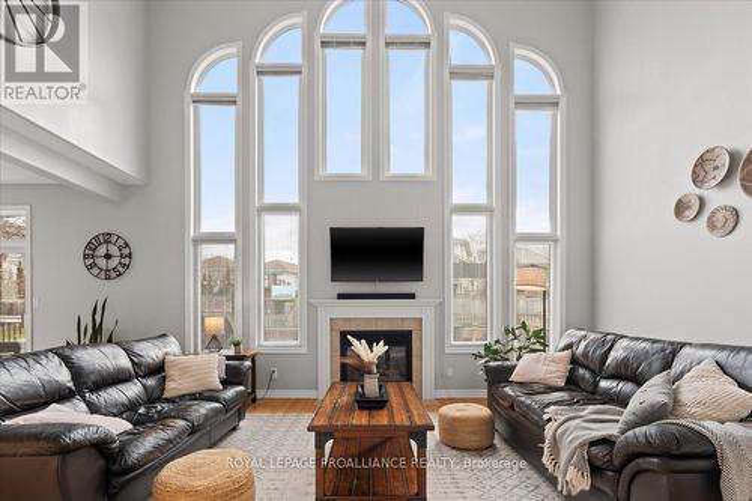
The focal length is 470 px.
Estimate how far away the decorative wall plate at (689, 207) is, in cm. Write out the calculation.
Opposite edges: (688, 192), (688, 222)
Physical size ≈ 26.4 cm
Size in pixels = 222 - 192 = 30 px
Distance from the camera = focal length × physical size / size in pixels = 470 × 26.4 / 30 = 413.6 cm
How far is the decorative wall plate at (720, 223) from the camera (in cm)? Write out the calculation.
Opposite edges: (705, 220), (739, 220)
Physical size ≈ 27.0 cm
Size in pixels = 739 - 705 = 34 px
Distance from the camera = focal length × physical size / size in pixels = 470 × 27.0 / 34 = 373.2 cm
